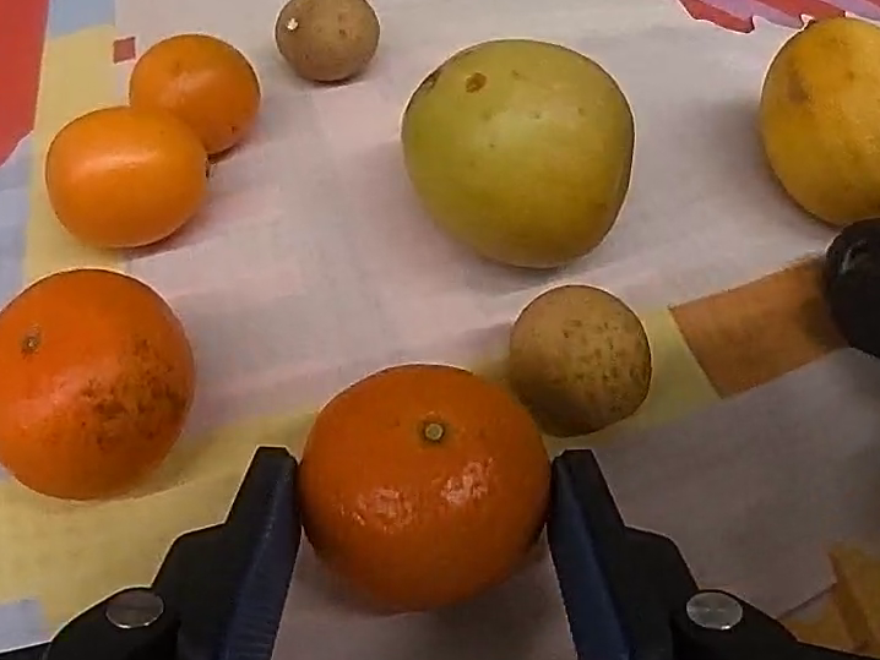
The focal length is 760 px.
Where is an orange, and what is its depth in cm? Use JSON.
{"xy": [421, 476], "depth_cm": 10.4}
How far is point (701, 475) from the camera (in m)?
0.141
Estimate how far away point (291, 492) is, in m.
0.113
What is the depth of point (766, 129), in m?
0.181
